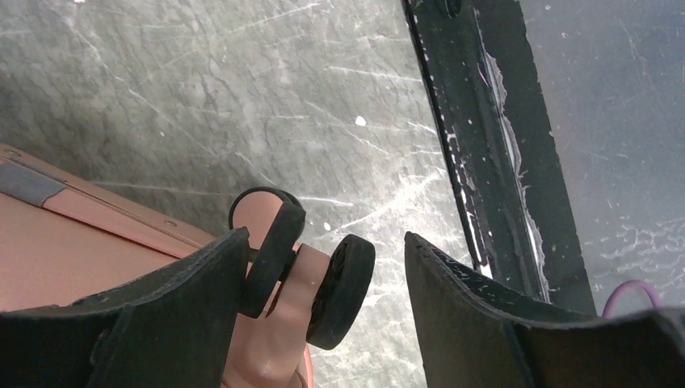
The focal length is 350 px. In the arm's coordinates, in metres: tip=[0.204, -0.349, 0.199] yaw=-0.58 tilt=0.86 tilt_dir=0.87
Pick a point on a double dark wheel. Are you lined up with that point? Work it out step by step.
Double dark wheel: at (341, 294)
Where the gripper would land if it went straight down: (308, 208)
Gap right in the picture ≈ 0.006 m
Gap up in the picture ≈ -0.026 m
Picture right, in the arm's axes = (cos(yaw), sin(yaw)) = (cos(-0.58), sin(-0.58)) = (0.836, -0.548)
Picture up, in the arm's axes = (-sin(yaw), cos(yaw)) = (0.548, 0.836)
Move = gap right * picture right + gap up * picture up = 0.006 * (0.836, -0.548) + (-0.026) * (0.548, 0.836) = (-0.009, -0.025) m
Target = tip + move = (0.204, -0.349) + (-0.009, -0.025) = (0.195, -0.374) m
Length of the move = sqrt((-0.009)^2 + (-0.025)^2) = 0.027 m
Lined up (within 0.02 m)? 0.027 >= 0.02, so no
